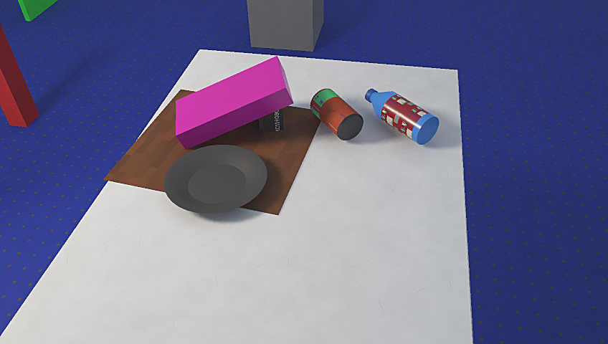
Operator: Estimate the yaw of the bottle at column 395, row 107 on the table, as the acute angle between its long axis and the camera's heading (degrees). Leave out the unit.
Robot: 37
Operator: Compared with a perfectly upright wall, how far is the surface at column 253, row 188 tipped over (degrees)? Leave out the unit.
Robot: 66
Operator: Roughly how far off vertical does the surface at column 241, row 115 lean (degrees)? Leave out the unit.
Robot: 0
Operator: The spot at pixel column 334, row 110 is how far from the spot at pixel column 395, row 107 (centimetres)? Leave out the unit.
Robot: 13.1
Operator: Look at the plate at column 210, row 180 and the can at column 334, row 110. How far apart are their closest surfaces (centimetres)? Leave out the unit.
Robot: 17.0
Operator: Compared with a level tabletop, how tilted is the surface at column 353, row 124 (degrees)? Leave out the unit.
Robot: 90
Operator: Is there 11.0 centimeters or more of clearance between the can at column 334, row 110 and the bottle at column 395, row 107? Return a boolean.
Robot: False
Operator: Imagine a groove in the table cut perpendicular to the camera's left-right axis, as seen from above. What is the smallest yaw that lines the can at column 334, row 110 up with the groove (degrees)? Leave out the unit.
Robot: 29
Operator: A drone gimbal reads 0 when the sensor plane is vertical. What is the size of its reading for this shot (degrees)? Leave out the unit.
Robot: 42
